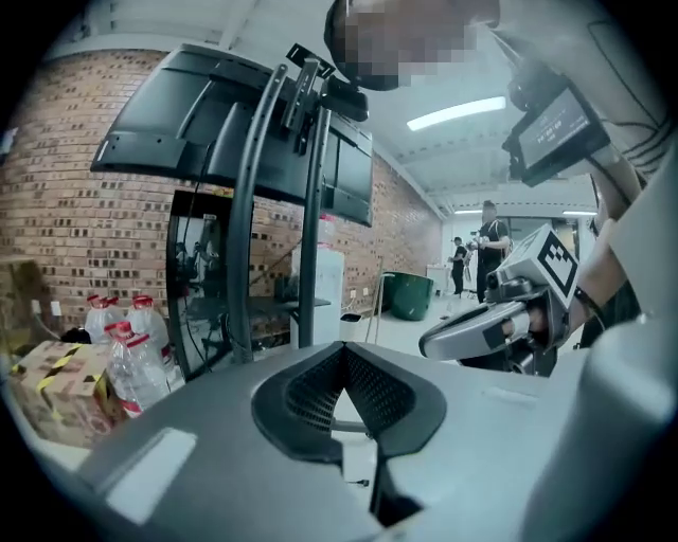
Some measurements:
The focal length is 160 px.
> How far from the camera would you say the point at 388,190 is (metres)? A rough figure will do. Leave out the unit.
2.40
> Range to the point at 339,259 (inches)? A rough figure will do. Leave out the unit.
46
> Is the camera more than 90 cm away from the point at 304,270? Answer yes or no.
No.
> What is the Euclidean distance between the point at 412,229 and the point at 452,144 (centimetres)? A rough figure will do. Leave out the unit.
182
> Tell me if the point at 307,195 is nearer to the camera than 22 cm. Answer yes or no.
No.
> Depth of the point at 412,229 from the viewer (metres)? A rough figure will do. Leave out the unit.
3.09
